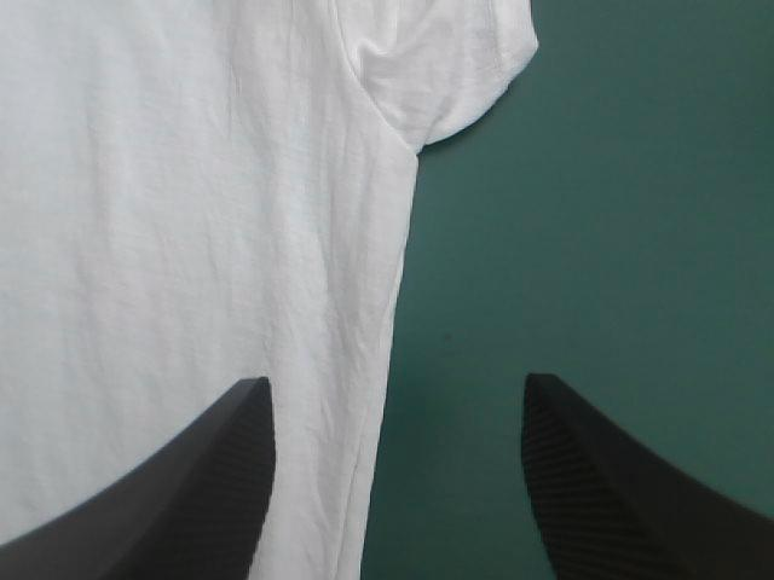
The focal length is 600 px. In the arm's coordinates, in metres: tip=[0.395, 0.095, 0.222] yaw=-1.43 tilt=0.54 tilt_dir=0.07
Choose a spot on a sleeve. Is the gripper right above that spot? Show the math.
Sleeve: pixel (433, 63)
Where the gripper would land: (372, 393)
Error right in the image: about 0.025 m
Error up in the image: about 0.151 m
Image right, in the arm's axes = (cos(yaw), sin(yaw)) = (cos(-1.43), sin(-1.43)) = (0.140, -0.990)
Image up, in the arm's axes = (-sin(yaw), cos(yaw)) = (0.990, 0.140)
Move = error right * image right + error up * image up = 0.025 * (0.140, -0.990) + 0.151 * (0.990, 0.140) = (0.153, -0.004) m
New position = tip + move = (0.395, 0.095) + (0.153, -0.004) = (0.548, 0.091) m
Distance to move = sqrt(0.153^2 + (-0.004)^2) = 0.153 m
Lined up (within 0.02 m)? 0.153 >= 0.02, so no
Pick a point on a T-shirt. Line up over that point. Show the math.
T-shirt: pixel (208, 156)
Where the gripper would land: (372, 393)
Error right in the image: about -0.074 m
Error up in the image: about 0.102 m
Image right, in the arm's axes = (cos(yaw), sin(yaw)) = (cos(-1.43), sin(-1.43)) = (0.140, -0.990)
Image up, in the arm's axes = (-sin(yaw), cos(yaw)) = (0.990, 0.140)
Move = error right * image right + error up * image up = -0.074 * (0.140, -0.990) + 0.102 * (0.990, 0.140) = (0.091, 0.088) m
New position = tip + move = (0.395, 0.095) + (0.091, 0.088) = (0.486, 0.183) m
Distance to move = sqrt(0.091^2 + 0.088^2) = 0.127 m
Lined up to begin with (within 0.02 m)? 0.127 >= 0.02, so no
